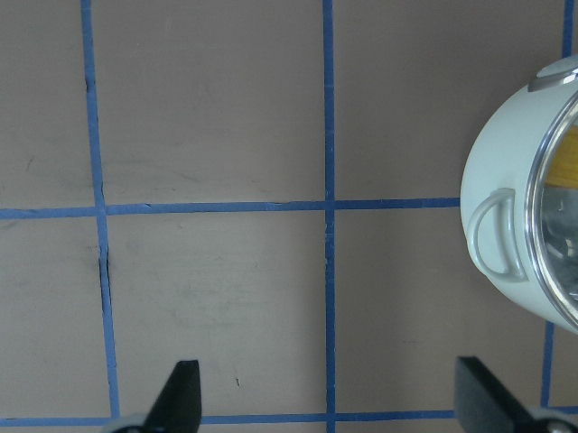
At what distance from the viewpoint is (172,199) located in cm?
43.5

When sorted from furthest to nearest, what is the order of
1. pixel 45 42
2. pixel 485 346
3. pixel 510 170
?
pixel 485 346, pixel 45 42, pixel 510 170

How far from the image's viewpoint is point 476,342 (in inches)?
17.91

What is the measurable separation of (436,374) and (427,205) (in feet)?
0.619

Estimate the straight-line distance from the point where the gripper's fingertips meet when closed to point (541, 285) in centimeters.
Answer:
22.6

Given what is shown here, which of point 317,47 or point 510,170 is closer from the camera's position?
point 510,170

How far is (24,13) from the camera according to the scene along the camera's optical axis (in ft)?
1.349

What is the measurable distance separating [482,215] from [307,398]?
10.93 inches

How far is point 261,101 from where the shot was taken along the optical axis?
16.65 inches

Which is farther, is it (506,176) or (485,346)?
(485,346)

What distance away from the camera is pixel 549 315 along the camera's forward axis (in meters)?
0.330

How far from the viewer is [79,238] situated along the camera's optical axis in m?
0.439

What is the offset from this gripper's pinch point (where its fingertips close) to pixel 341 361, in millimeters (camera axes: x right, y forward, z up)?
(42, 296, -101)

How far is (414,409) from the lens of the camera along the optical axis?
46.4 centimetres

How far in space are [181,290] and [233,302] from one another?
2.25 inches

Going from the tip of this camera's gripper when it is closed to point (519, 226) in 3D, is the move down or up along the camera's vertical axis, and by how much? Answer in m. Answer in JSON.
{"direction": "up", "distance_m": 0.050}

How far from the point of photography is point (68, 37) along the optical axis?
41.4 centimetres

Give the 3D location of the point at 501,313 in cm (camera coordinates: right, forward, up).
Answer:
(22.6, 45.1, -10.6)

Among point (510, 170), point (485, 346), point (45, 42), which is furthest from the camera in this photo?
point (485, 346)

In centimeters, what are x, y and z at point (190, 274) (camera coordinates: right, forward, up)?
(-10.9, 44.4, -6.3)

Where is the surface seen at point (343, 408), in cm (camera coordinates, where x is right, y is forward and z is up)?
(5.6, 46.3, -21.4)

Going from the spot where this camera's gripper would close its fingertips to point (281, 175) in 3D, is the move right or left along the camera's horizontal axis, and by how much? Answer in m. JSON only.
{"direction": "left", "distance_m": 0.024}

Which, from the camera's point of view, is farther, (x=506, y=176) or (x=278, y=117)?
(x=278, y=117)

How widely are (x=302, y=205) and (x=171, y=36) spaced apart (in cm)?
21.3

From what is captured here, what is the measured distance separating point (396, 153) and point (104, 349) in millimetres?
376

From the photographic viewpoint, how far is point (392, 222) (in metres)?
0.439

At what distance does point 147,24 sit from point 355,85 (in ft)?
0.705
